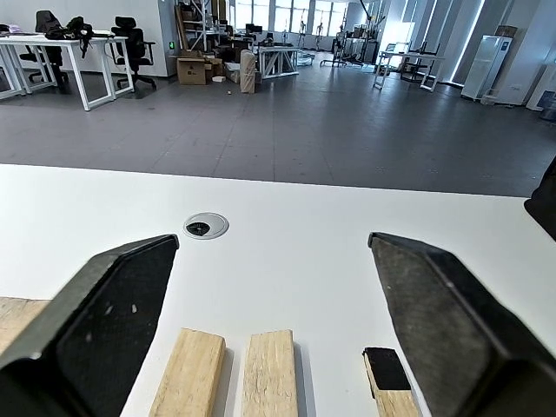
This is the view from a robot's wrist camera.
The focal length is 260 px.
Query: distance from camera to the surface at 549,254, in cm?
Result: Roughly 35.4 cm
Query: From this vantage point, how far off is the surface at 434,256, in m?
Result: Roughly 0.068 m
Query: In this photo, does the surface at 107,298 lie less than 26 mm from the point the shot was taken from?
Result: No
